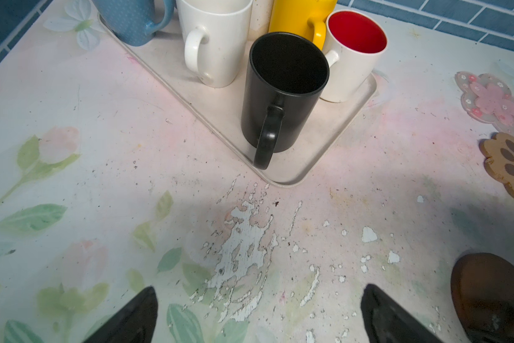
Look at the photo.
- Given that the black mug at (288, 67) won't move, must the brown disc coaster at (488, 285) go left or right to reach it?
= left
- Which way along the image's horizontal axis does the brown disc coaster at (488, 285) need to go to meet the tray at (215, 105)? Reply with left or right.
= left
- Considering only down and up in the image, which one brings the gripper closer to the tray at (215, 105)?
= up
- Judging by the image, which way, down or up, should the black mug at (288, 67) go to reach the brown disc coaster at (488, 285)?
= down
